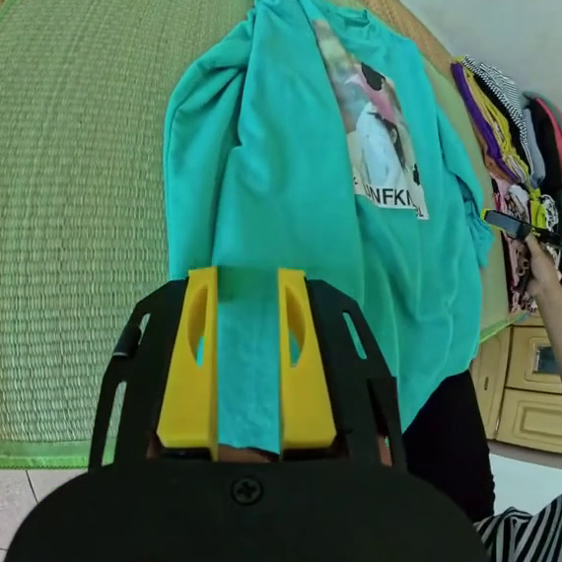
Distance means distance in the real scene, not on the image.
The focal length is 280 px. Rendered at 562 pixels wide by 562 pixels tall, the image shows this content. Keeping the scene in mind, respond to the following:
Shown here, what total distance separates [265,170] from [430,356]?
44.7 cm

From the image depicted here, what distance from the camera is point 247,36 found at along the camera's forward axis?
0.30 meters

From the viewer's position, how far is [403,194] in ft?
1.59

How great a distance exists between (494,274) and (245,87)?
40.73 inches

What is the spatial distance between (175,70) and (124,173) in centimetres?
15.5

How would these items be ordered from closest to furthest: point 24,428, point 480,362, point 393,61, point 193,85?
point 24,428, point 193,85, point 393,61, point 480,362

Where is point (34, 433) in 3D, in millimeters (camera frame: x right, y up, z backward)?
(-217, -139, -161)

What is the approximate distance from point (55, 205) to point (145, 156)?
0.333ft

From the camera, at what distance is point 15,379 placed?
15.9 centimetres

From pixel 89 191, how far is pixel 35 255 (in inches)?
3.06

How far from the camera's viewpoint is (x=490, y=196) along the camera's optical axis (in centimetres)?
94.3

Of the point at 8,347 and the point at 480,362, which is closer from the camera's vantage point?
the point at 8,347

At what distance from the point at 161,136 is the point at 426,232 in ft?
1.67

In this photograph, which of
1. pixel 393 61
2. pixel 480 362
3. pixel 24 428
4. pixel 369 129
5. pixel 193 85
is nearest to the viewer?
pixel 24 428

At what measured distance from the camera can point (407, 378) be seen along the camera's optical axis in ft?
1.45

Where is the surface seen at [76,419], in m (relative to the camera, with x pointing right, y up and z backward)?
(-0.183, -0.128, -0.189)

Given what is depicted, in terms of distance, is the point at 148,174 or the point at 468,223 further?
the point at 468,223

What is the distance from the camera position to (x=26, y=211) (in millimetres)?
176

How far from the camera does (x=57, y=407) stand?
0.592 ft

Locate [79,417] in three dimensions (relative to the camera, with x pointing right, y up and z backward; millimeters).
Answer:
(-181, -126, -191)

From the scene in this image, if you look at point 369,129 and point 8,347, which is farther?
point 369,129

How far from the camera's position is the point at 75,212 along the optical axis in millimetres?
202

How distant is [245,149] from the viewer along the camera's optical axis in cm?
28.6
